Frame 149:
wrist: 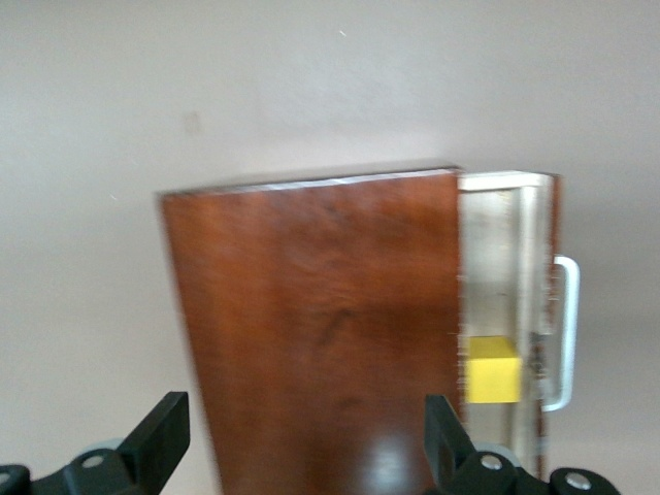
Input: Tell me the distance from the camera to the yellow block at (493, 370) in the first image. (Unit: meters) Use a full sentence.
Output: Seen from the camera, the yellow block at (493, 370) in the first image lies at a depth of 0.379 m.
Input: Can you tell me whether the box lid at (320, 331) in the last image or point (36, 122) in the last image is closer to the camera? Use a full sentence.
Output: Between the box lid at (320, 331) in the last image and point (36, 122) in the last image, the one that comes first in depth is the box lid at (320, 331) in the last image.
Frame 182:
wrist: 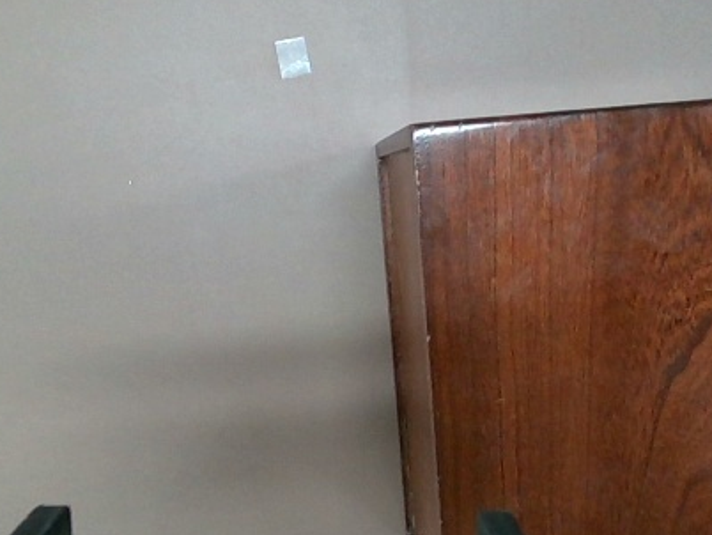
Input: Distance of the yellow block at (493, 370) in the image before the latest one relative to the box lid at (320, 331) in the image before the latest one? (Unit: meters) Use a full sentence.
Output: The direct distance between the box lid at (320, 331) in the image before the latest one and the yellow block at (493, 370) in the image before the latest one works out to 0.171 m.
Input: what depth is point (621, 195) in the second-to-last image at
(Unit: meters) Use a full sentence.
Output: Point (621, 195) in the second-to-last image sits 0.483 m from the camera.
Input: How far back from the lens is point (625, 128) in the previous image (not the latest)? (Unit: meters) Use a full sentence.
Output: The scene depth at point (625, 128) in the previous image (not the latest) is 0.464 m.
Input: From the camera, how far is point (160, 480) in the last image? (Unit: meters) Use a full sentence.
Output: The depth of point (160, 480) in the last image is 0.584 m.
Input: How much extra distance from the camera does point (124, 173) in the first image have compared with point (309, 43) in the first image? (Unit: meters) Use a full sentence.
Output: Relative to point (309, 43) in the first image, point (124, 173) in the first image is further back by 0.081 m.
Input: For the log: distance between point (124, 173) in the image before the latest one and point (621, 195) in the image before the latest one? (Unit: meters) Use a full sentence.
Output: The straight-line distance between point (124, 173) in the image before the latest one and point (621, 195) in the image before the latest one is 0.660 m.
